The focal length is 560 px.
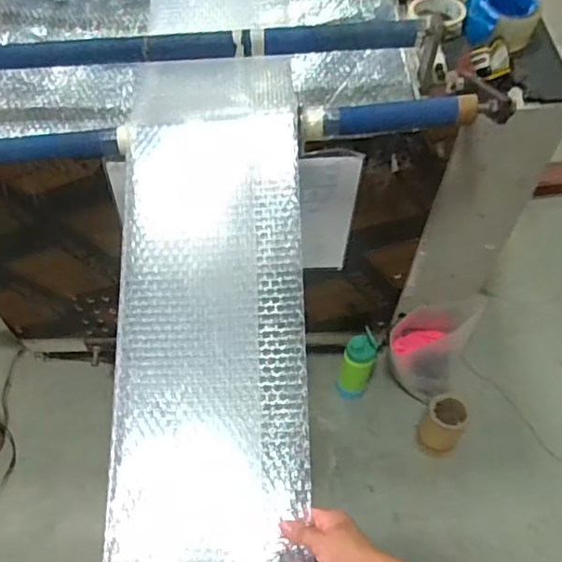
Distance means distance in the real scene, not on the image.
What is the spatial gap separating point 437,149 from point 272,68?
286 millimetres

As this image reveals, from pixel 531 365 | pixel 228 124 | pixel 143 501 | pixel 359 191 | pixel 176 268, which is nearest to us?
pixel 143 501

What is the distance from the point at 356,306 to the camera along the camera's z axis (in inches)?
50.86

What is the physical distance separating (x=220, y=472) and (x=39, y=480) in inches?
36.66

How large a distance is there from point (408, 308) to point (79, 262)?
737mm

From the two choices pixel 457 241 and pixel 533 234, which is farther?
pixel 533 234

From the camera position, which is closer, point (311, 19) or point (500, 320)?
point (311, 19)

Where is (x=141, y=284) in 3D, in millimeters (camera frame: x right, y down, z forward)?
(-171, 5, 674)

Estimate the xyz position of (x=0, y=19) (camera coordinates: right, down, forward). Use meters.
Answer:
(-0.540, -0.493, 1.108)

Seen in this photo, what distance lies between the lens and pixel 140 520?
56.4 centimetres

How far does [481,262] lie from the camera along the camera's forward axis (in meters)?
1.239

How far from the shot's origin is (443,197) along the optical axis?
3.591ft

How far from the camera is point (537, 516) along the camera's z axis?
4.327 ft

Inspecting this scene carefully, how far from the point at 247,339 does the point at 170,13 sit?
62.9 centimetres

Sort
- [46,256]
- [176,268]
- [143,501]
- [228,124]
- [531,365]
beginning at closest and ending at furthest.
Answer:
[143,501] < [176,268] < [228,124] < [46,256] < [531,365]

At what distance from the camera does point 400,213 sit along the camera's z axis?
1.082 meters

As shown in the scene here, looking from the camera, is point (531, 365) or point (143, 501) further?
point (531, 365)

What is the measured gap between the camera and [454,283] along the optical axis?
4.171ft

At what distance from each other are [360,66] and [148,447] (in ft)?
2.371

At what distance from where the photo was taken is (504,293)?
1.628m

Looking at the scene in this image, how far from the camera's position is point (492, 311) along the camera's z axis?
5.335ft

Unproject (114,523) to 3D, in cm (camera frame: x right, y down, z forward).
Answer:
(-18.1, 26.3, 55.8)

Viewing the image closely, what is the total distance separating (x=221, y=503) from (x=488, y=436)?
1037 millimetres
